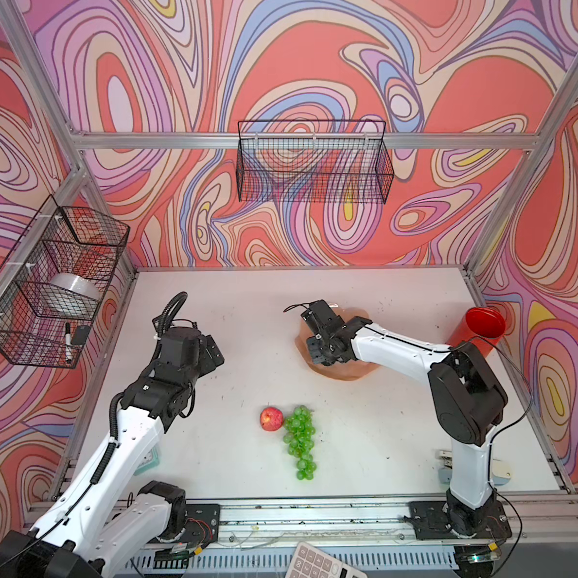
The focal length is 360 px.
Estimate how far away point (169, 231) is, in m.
1.154
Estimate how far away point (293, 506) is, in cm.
78.2
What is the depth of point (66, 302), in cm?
72.9
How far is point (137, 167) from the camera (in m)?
0.990
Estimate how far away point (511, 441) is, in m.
0.868
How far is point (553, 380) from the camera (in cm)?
90.3
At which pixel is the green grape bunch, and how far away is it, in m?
(298, 426), 0.824 m
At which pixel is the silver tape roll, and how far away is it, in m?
(68, 295), 0.712 m
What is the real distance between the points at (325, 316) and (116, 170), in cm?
72.1
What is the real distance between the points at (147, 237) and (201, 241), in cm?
17.7
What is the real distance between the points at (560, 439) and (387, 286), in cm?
61.4
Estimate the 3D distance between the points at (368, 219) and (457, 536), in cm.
86.0
